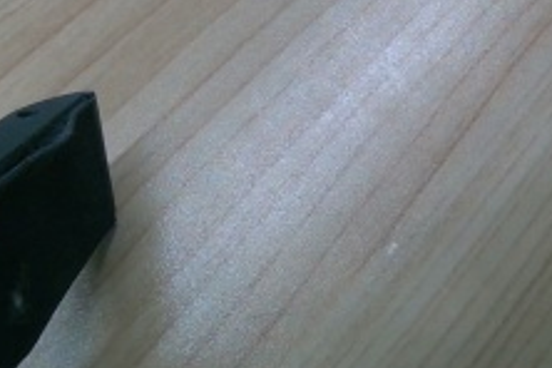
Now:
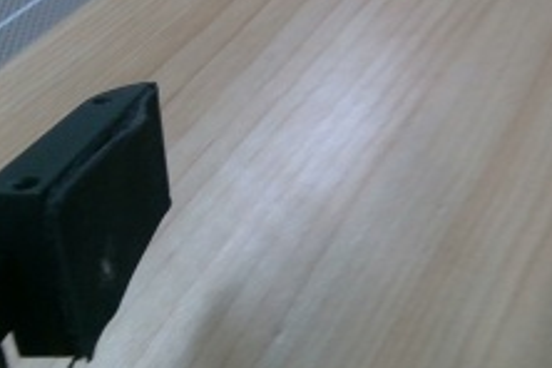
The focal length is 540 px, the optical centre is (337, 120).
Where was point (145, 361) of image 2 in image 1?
[210, 250]
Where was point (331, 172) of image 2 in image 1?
[477, 34]
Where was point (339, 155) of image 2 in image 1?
[488, 12]
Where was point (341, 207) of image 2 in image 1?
[488, 82]
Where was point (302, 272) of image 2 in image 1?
[428, 161]
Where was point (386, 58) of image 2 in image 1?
out of view
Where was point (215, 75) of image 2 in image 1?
out of view
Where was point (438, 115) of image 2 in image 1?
out of view
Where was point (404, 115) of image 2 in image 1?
out of view
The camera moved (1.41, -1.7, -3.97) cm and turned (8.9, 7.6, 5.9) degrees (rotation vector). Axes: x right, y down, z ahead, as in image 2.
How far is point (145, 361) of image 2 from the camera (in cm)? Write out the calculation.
In image 1: (210, 250)
Lens distortion: small
With the camera's turn undone = (210, 250) rotated by (-8.9, -7.6, -5.9) degrees = (142, 368)
Shift in y = 368 - 361 = 7 px, too small to triangulate
Estimated depth ≈ 12.3 cm
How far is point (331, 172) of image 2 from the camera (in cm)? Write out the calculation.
In image 1: (477, 34)
Lens distortion: small
With the camera's turn undone = (477, 34) rotated by (-8.9, -7.6, -5.9) degrees = (396, 110)
Shift in x = 396 - 331 = 65 px
Pixels from centre = 396 - 337 = 59 px
Depth = (focal length · move right - pixels from centre · move ahead) / shift = (540 · 1.41 - 59 · (-3.97)) / 65 = (761.4 - (-234.23)) / 65 = 995.63 / 65 = 15.3 cm
